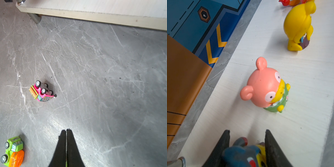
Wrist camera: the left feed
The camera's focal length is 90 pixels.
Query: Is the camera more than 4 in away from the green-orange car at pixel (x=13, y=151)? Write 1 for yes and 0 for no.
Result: 1
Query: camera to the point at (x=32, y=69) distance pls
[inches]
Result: Approx. 9.3 in
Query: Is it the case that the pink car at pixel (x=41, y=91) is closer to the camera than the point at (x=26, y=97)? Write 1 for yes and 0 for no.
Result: 1
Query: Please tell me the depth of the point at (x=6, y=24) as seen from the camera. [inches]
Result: Approx. 12.9 in
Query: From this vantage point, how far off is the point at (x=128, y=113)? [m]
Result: Approx. 0.167 m
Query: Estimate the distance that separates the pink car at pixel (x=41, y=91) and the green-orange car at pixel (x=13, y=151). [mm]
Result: Approx. 129 mm
